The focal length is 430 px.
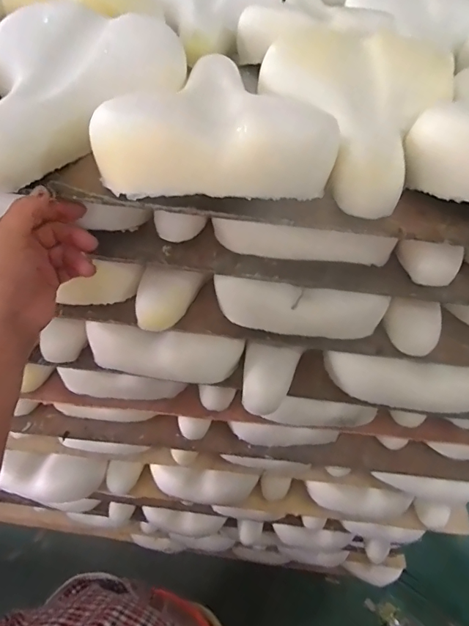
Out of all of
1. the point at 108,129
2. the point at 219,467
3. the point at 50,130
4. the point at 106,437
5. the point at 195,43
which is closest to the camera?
the point at 108,129

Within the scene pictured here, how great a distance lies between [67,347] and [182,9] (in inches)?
18.06

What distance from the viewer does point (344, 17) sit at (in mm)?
507

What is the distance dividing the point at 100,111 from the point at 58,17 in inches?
7.38

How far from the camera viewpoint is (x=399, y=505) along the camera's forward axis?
2.393 ft

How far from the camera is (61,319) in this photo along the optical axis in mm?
515

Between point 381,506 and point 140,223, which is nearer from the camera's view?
point 140,223

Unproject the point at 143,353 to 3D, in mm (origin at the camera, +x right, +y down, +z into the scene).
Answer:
(-102, 46, 491)

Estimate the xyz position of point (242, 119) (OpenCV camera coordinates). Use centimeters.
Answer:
(0.6, -13.9, 31.4)

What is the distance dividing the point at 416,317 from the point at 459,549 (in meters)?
1.267

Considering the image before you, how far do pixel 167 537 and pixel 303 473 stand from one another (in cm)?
51.7

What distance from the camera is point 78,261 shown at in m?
0.376

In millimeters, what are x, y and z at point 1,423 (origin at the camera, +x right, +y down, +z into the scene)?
(-195, 92, 364)

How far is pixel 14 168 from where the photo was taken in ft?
1.123

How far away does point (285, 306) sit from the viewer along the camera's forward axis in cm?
43.3

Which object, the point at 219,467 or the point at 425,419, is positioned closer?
the point at 425,419

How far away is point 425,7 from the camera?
1.942 ft

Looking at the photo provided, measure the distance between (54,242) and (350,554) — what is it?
39.86 inches

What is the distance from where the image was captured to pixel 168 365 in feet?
1.590

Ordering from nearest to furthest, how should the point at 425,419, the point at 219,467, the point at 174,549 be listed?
the point at 425,419 → the point at 219,467 → the point at 174,549

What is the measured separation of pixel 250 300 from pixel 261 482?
1.444 feet

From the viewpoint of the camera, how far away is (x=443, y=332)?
475 mm
